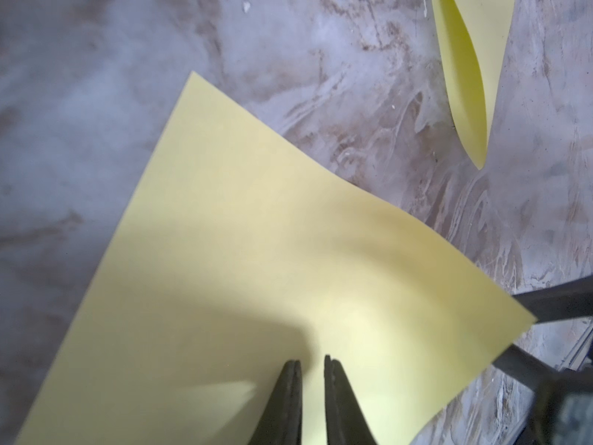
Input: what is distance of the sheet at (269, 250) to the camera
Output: 0.084 metres
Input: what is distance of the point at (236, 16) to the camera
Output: 0.078 metres
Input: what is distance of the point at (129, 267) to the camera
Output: 0.065 metres
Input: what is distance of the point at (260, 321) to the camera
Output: 0.083 metres
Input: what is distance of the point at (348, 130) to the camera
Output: 0.101 metres
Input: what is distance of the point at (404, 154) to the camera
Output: 0.120 metres
